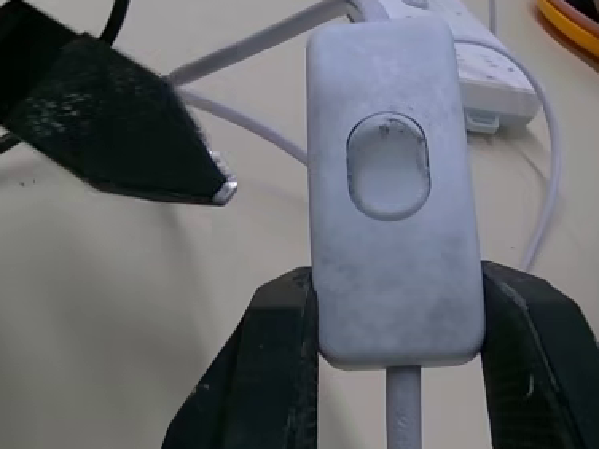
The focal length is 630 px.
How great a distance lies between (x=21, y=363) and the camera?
19.1 cm

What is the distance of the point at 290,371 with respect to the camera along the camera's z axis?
0.070 m

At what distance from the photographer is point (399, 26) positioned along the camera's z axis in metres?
0.099

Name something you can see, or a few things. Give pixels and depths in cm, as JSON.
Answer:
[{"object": "switch", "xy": [381, 188], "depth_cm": 9.3}]

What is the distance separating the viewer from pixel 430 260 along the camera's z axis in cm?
9.0

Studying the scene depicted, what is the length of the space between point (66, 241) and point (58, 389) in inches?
2.27

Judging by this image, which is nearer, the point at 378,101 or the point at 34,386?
the point at 378,101

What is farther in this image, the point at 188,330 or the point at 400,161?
the point at 188,330

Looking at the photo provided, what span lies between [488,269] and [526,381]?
25 millimetres

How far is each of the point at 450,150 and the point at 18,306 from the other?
0.527 ft

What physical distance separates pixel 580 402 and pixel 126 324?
0.562ft

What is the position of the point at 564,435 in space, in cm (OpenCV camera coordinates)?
(2.7, 2.1, 6.1)

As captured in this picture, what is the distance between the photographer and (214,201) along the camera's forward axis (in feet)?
0.418

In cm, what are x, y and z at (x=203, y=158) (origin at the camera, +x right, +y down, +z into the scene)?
(-1.9, -1.3, 12.7)

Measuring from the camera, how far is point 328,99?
97 millimetres

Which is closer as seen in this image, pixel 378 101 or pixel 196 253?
pixel 378 101

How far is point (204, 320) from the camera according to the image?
22.1cm

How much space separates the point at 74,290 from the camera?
21.3 cm
